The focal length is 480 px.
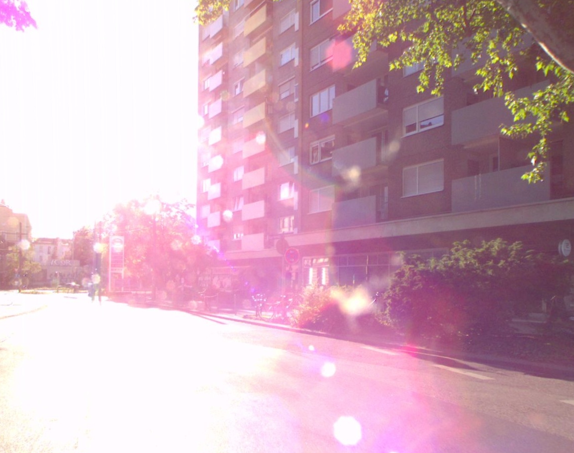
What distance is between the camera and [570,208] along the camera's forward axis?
16.2 m

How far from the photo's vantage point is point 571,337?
11026 mm

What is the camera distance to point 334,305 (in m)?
15.1

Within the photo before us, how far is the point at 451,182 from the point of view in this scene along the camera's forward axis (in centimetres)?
2140

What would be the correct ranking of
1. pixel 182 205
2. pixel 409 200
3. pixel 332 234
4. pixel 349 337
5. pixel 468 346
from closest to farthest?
1. pixel 468 346
2. pixel 349 337
3. pixel 409 200
4. pixel 332 234
5. pixel 182 205

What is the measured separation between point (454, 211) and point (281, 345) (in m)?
11.3

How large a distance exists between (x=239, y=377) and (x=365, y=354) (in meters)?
3.70

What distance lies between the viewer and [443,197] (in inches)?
843

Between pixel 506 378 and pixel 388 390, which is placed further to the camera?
pixel 506 378

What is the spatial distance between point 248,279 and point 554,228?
19414 millimetres

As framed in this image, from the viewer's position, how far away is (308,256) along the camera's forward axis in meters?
28.4

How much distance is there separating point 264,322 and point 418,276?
24.0ft

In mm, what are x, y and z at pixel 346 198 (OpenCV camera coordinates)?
(3041, -1425, 26861)

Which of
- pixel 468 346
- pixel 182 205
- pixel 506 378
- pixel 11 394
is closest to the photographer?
pixel 11 394

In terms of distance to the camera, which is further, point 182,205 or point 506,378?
point 182,205

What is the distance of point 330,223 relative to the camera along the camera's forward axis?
89.1ft

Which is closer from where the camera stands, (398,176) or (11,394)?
(11,394)

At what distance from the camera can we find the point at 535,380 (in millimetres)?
7802

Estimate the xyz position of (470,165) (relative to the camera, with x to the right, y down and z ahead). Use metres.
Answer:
(7.52, -2.41, 21.51)

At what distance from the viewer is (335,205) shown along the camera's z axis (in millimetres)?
25766

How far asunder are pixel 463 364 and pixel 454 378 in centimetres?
179

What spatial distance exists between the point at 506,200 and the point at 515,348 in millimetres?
9624

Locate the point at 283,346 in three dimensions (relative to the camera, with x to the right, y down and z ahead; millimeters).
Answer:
(-121, 2846, 11420)
